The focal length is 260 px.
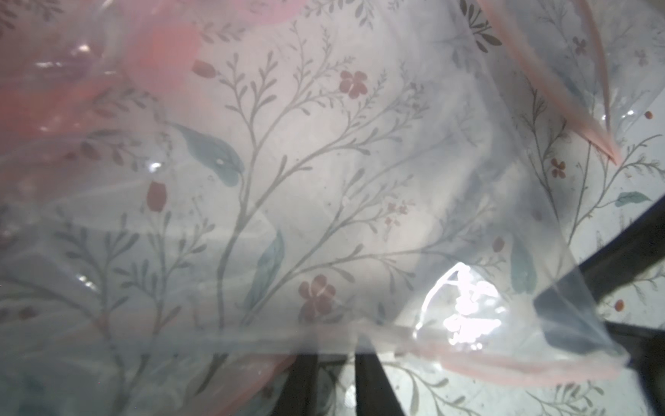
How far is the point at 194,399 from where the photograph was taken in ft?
0.288

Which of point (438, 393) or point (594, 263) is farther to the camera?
point (594, 263)

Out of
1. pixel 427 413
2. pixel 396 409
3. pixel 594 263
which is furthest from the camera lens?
pixel 594 263

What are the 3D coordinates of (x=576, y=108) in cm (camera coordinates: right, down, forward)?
(15.2, -5.8, 15.6)

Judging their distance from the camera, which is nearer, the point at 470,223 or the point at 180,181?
the point at 180,181

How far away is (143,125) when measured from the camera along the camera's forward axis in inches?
3.70

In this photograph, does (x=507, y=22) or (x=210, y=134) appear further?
(x=507, y=22)

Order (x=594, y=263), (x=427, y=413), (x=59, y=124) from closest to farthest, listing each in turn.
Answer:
1. (x=59, y=124)
2. (x=427, y=413)
3. (x=594, y=263)

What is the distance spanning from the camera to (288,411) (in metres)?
0.064

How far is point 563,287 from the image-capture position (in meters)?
0.136

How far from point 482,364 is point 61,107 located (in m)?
0.192

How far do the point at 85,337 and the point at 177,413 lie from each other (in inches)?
1.47

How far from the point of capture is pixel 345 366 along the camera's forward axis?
0.101 meters

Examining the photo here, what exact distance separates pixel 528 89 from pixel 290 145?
144 millimetres

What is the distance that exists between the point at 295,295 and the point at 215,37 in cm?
10.3

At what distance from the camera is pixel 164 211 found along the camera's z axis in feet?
0.304

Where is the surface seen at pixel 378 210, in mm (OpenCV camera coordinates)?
(21, 1, 114)

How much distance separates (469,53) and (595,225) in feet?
0.390

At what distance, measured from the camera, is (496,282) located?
0.126 metres

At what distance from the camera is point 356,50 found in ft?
0.397

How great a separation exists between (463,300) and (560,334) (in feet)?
0.200

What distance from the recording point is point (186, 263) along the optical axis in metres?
0.093

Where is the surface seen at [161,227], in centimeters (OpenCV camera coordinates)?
(-6.1, 0.6, 9.2)
